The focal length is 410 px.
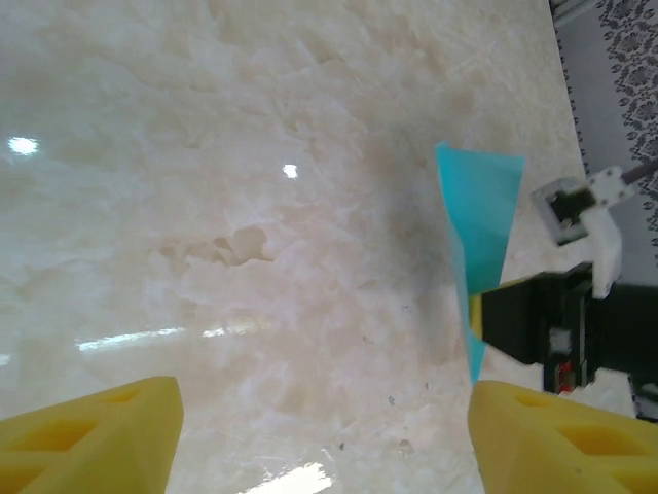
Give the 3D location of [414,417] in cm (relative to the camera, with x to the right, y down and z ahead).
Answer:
(8.0, 14.3, 34.7)

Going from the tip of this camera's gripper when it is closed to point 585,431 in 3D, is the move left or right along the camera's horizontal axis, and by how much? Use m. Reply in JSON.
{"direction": "right", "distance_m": 0.046}

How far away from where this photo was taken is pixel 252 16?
1.057 feet

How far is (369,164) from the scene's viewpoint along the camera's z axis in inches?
14.51

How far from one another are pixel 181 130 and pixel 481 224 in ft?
0.723

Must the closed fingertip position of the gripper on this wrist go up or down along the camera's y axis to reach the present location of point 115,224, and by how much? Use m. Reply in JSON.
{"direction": "up", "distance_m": 0.050}

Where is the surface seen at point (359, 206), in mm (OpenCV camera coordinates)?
(32, -38, 353)

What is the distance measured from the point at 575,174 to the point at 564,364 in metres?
0.485

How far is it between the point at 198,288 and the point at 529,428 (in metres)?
0.226

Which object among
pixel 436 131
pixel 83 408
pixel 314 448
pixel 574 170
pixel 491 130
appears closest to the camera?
pixel 83 408

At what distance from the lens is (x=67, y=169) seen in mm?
231

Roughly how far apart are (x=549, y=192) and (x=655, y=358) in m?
0.107

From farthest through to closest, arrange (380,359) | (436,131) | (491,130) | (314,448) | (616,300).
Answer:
(491,130) → (436,131) → (380,359) → (314,448) → (616,300)

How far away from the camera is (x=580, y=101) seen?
712 millimetres

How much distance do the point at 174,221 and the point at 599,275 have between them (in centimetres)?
26.1

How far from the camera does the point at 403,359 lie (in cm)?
35.1

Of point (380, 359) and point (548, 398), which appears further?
point (380, 359)

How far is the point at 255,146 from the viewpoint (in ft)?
0.995

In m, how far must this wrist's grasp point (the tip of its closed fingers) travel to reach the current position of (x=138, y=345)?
0.181

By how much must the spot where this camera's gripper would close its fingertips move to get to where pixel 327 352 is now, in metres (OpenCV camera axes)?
(0.003, 0.043, 0.215)

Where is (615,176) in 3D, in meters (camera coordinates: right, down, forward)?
(0.170, -0.043, 0.232)

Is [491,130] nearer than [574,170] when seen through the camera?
Yes

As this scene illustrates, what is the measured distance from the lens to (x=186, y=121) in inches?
10.87

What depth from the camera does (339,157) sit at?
0.350m

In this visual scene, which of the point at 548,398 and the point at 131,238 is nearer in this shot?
the point at 548,398

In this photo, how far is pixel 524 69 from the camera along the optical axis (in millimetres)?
577

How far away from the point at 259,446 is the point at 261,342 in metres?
0.067
